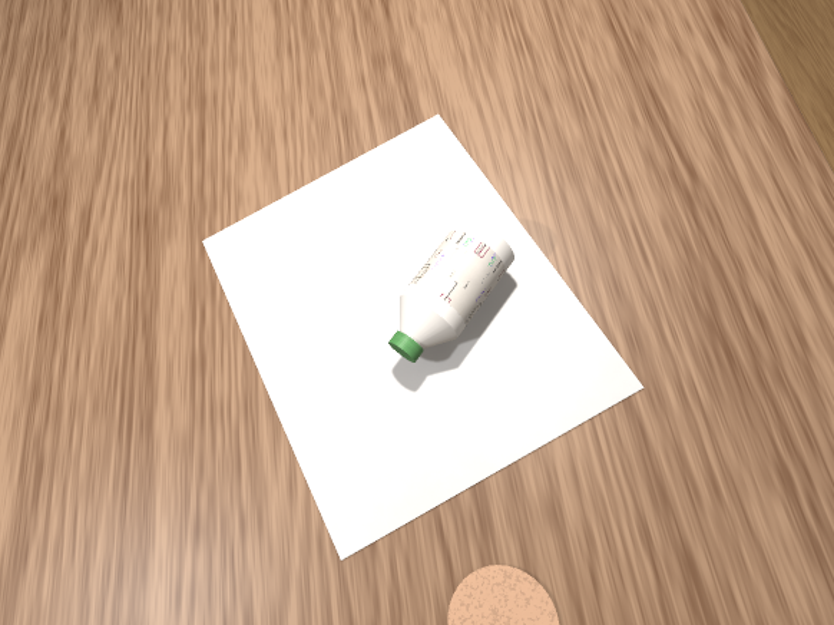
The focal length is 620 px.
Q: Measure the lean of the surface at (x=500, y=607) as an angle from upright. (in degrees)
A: Approximately 90 degrees.
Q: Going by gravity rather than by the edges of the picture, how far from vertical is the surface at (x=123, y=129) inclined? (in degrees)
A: Approximately 90 degrees.
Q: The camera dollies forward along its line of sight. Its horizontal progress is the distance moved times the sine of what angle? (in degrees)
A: Approximately 22 degrees.
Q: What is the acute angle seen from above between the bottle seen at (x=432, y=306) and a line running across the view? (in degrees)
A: Approximately 54 degrees.
